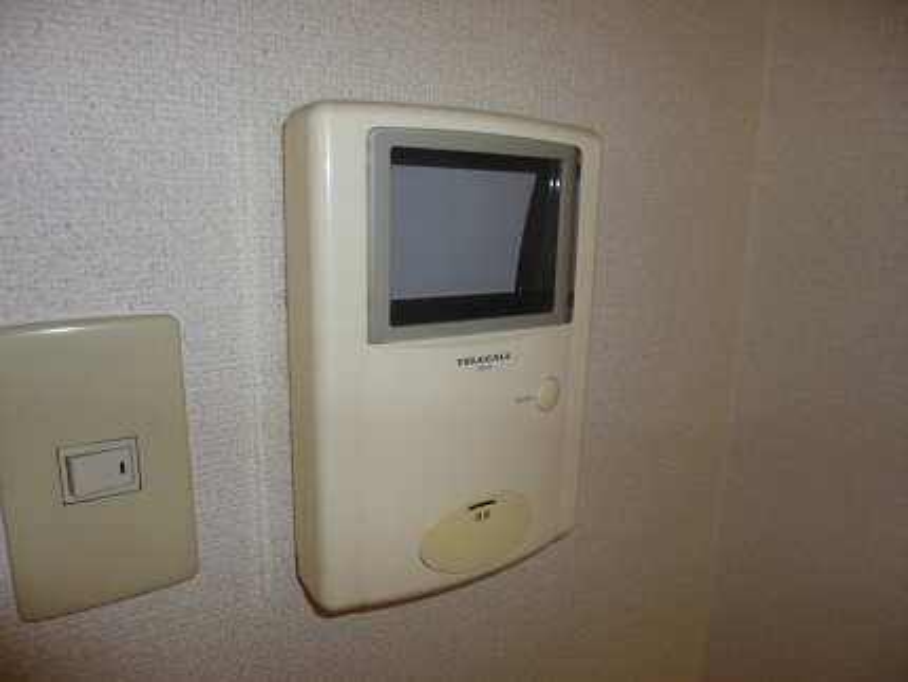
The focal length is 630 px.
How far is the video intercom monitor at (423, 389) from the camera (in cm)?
31.6
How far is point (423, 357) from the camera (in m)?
0.29
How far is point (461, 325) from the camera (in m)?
0.29
